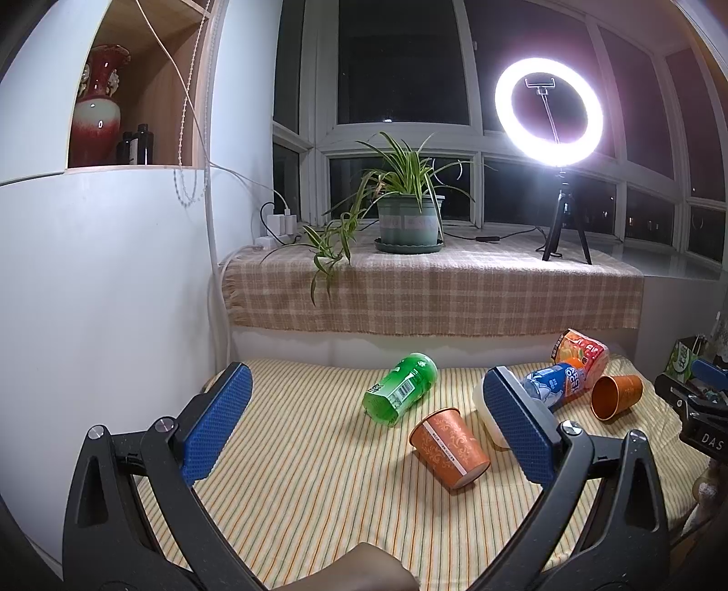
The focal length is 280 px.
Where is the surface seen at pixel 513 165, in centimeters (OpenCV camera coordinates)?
(67.0, -55.1, 104.3)

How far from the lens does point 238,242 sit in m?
0.58

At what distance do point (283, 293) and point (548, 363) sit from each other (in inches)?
21.12

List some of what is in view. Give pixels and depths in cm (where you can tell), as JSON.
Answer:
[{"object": "patterned paper cup", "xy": [450, 447], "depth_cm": 25.0}, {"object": "lit ring light", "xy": [548, 106]}, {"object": "green bottle", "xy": [400, 388], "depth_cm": 35.8}, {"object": "potted spider plant", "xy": [406, 218], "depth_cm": 52.8}]

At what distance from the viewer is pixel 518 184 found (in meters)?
1.07

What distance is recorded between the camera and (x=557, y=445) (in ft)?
0.19

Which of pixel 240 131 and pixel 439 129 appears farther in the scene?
pixel 439 129

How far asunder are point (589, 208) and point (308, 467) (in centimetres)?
155.5

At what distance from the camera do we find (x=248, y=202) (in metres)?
0.61

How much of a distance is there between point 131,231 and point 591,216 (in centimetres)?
169.7

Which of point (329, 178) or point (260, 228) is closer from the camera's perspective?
point (260, 228)

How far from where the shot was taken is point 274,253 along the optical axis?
56.6cm

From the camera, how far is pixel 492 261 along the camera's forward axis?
47.3 cm

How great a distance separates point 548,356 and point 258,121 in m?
0.88

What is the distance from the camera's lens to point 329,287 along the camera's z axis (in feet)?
1.59

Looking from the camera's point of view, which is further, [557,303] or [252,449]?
[557,303]

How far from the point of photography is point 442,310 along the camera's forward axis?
0.47 meters

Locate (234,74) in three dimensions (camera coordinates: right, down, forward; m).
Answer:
(-0.295, -0.484, 0.444)
